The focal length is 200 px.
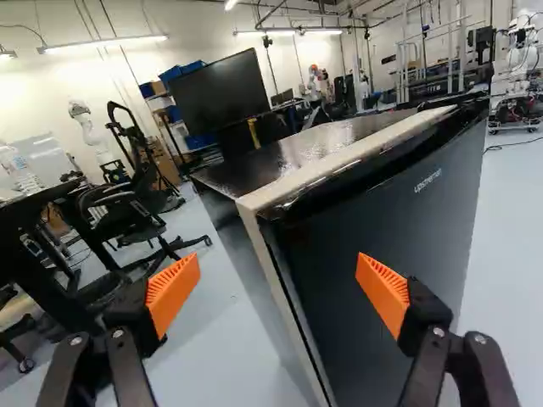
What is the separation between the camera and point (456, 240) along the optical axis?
38.0 cm

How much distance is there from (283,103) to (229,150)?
3435mm

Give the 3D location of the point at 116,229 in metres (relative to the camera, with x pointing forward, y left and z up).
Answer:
(1.238, 1.013, -0.099)

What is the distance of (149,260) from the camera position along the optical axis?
1.72 metres

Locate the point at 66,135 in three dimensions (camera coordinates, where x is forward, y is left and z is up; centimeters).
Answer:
(330.7, 362.4, 132.9)

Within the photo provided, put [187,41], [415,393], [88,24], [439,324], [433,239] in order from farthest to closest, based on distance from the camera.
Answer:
[187,41]
[88,24]
[433,239]
[439,324]
[415,393]

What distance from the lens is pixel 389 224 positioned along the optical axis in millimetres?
243

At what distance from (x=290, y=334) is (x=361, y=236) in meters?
0.21

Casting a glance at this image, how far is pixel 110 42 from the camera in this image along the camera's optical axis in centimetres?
350.8

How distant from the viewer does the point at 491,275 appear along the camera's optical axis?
0.85 m

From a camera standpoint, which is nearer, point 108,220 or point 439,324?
point 439,324

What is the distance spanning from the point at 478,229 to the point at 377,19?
348.59 inches

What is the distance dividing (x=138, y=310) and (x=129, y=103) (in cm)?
529.2

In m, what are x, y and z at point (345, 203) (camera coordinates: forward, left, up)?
(0.198, -0.064, 0.009)

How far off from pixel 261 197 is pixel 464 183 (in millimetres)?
364

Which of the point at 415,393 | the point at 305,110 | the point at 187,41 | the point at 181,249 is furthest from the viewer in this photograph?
the point at 305,110

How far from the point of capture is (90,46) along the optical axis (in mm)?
3396

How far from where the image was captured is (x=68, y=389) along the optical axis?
2.96 inches

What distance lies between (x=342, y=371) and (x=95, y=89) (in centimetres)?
534.6

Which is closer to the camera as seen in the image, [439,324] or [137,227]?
[439,324]

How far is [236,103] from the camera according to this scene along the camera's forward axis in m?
3.23

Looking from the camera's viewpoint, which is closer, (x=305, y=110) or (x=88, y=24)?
(x=88, y=24)

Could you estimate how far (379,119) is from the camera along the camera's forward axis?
42.1 centimetres
